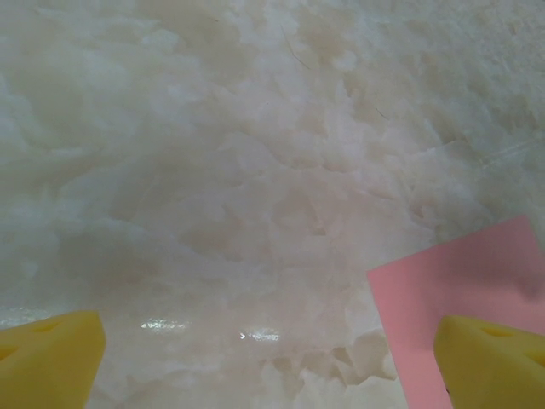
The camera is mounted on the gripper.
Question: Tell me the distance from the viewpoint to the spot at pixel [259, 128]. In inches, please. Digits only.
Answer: 8.1

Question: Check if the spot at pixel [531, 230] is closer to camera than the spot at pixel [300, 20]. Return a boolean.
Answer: false

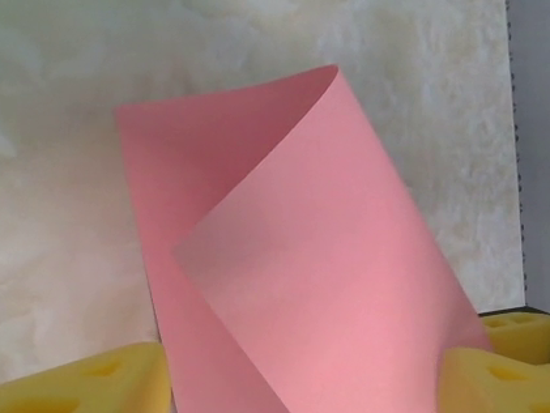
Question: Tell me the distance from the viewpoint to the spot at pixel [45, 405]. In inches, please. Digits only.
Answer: 2.9

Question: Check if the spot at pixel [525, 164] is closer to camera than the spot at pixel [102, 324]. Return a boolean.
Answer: false

